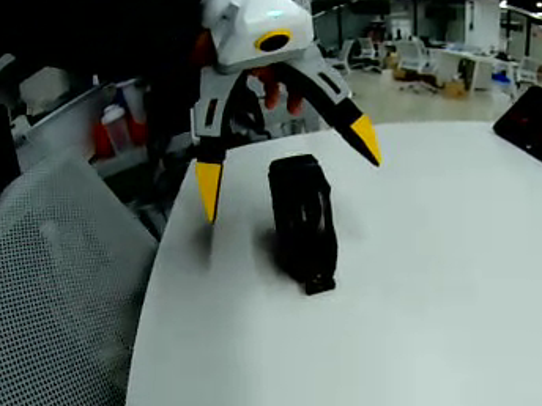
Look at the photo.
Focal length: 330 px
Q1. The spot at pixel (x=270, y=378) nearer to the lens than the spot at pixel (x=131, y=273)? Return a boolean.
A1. true

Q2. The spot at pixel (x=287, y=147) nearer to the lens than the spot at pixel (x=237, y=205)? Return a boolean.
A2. false

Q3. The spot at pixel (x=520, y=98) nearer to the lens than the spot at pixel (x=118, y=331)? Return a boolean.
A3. false

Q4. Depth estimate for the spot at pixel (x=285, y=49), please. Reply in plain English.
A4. Roughly 0.248 meters.

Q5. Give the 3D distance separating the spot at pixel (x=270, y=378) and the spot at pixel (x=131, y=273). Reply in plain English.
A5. Around 0.209 meters, point to point.

